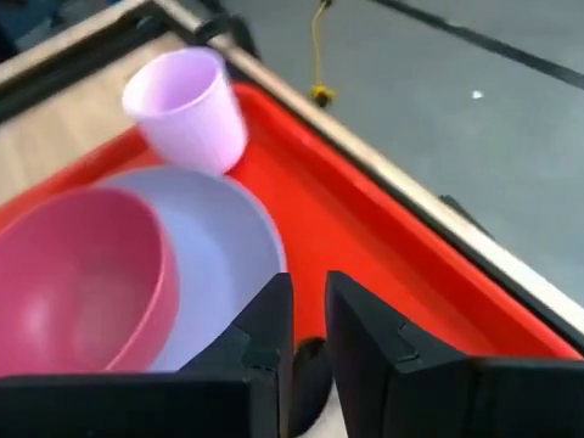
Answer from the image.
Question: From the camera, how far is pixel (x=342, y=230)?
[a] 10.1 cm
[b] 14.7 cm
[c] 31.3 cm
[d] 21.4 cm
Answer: c

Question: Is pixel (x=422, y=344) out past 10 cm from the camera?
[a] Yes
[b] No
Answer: b

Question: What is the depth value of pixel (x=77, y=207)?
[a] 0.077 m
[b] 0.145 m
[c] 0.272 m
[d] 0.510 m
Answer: c

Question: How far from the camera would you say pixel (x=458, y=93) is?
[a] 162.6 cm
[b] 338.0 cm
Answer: a

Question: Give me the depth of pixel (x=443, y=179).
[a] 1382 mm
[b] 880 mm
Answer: a

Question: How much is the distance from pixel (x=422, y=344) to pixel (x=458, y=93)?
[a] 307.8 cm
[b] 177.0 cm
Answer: b

